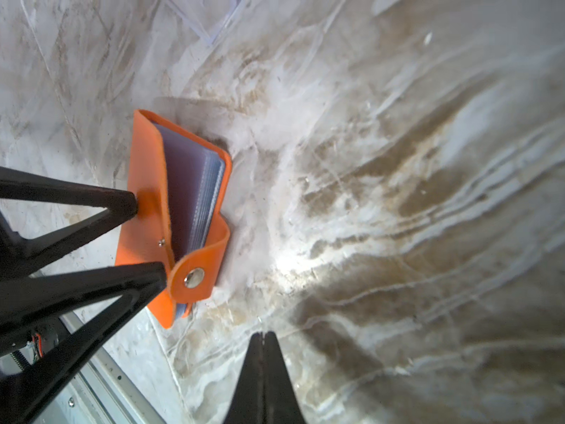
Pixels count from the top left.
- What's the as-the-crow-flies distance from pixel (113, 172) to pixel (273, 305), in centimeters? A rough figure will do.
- The distance is about 16 centimeters.
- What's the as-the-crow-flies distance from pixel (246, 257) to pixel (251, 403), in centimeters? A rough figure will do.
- The distance is about 6 centimeters.
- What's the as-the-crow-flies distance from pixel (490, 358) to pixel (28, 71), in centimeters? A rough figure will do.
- The distance is about 44 centimeters.
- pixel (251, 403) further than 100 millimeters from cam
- no
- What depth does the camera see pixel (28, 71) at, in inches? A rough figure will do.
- Approximately 10 inches.
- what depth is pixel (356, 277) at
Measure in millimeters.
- Roughly 94 millimeters from the viewpoint.
